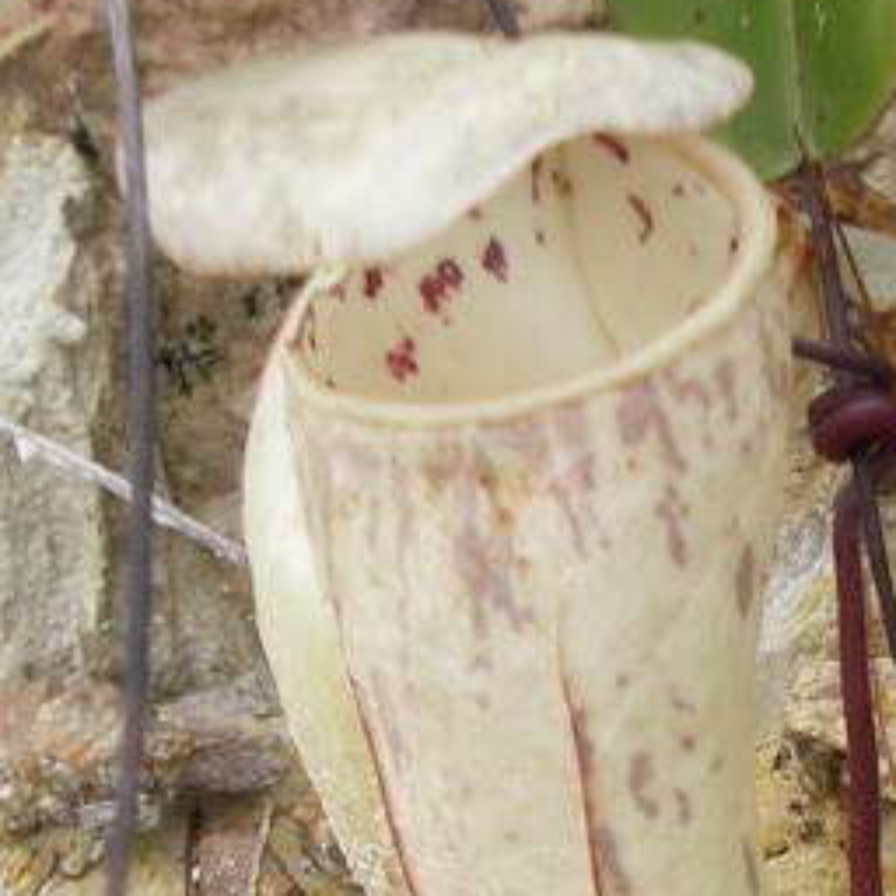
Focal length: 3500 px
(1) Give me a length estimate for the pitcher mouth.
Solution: 4.5 cm
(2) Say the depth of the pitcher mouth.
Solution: 30.9 cm
